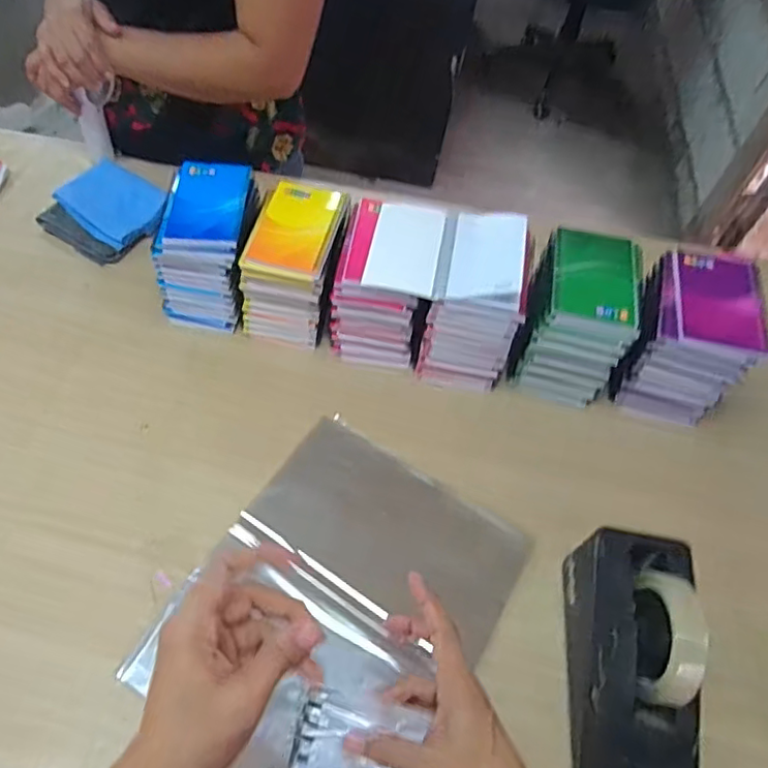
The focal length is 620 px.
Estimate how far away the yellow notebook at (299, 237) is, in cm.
67.8
